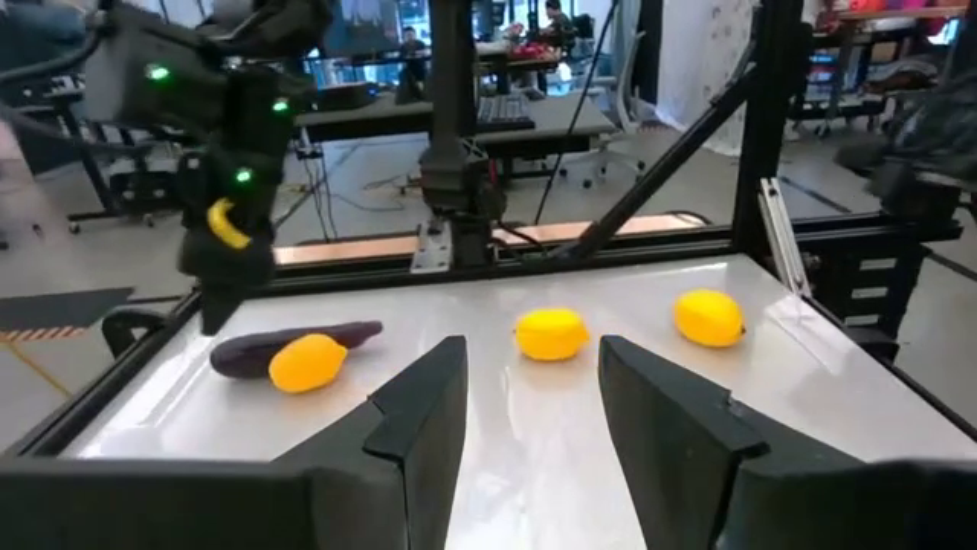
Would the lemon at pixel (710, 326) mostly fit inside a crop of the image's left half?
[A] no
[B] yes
[A] no
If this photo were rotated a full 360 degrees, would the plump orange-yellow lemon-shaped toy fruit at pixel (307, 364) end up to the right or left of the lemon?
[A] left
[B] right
[A] left
